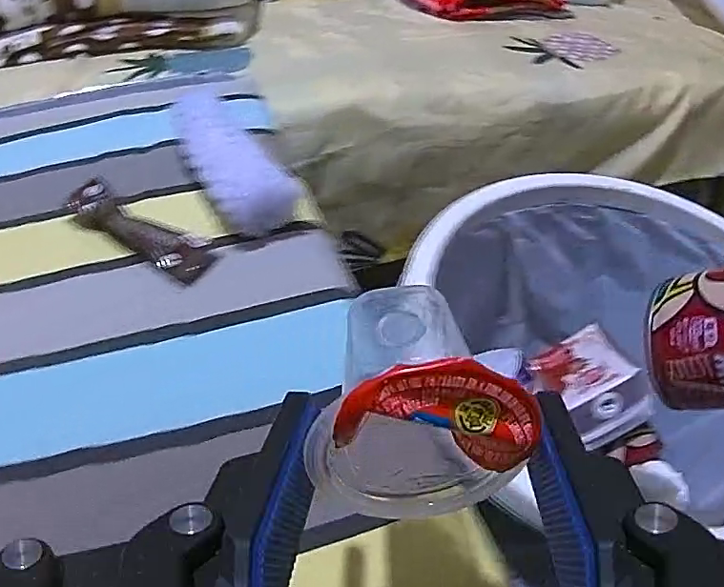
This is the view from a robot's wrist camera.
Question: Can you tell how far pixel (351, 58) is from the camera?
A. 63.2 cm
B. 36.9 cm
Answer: A

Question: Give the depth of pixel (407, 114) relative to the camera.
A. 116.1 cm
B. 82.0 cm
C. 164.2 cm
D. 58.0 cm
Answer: D

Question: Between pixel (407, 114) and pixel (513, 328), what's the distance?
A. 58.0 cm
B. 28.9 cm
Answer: B

